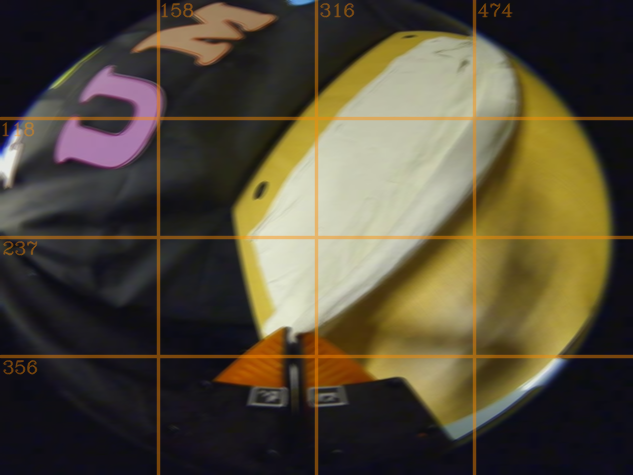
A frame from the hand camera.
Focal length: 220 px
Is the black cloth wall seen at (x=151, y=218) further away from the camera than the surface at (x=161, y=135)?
yes
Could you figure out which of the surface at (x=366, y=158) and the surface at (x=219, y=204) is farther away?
the surface at (x=219, y=204)
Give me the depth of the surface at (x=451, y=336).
12.2 centimetres
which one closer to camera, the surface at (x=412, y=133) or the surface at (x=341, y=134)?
the surface at (x=412, y=133)
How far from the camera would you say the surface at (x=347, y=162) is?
28.8 centimetres
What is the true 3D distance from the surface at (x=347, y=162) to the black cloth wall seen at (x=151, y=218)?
50.0 centimetres
